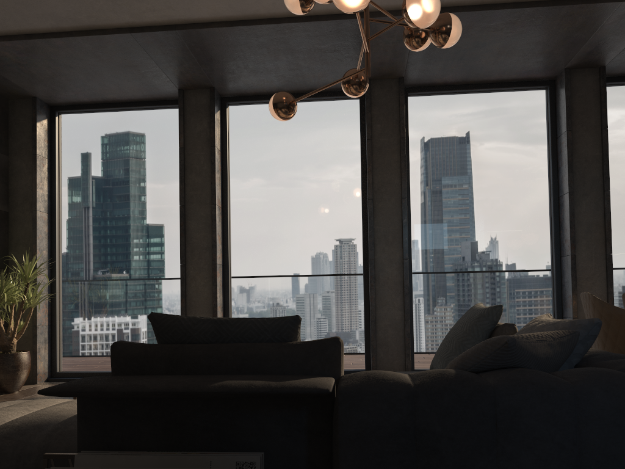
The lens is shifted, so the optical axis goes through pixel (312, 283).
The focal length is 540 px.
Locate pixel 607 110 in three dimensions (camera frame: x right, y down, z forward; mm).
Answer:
(2977, -1751, 5437)

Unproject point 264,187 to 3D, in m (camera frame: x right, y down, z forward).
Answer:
(-0.51, -1.03, 5.73)

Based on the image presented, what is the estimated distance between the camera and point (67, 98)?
5732 millimetres

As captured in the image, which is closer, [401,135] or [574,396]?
[574,396]

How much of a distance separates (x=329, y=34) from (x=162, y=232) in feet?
8.80

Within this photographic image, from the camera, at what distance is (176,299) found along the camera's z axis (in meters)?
5.77

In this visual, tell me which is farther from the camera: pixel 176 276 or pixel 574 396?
pixel 176 276

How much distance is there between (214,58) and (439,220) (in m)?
2.68

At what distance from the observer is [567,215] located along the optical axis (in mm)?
5186

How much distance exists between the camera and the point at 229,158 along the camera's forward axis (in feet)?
18.9

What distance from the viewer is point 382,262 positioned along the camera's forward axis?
5.33 meters

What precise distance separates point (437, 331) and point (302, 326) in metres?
1.40

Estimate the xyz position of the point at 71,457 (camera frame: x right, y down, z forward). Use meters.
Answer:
(-0.74, 0.53, 1.67)

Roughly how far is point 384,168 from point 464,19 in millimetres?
1528

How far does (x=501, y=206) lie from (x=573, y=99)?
1186mm

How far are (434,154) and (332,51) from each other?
154 centimetres

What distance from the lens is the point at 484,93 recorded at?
18.2 ft

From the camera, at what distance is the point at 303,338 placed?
18.5 ft

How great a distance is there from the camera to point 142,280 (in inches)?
229

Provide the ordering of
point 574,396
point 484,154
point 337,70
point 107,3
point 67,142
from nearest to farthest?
1. point 574,396
2. point 107,3
3. point 337,70
4. point 484,154
5. point 67,142

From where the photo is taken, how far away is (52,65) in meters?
4.93

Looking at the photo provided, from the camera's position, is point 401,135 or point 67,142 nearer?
point 401,135

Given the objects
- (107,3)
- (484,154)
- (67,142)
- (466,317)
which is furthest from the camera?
(67,142)
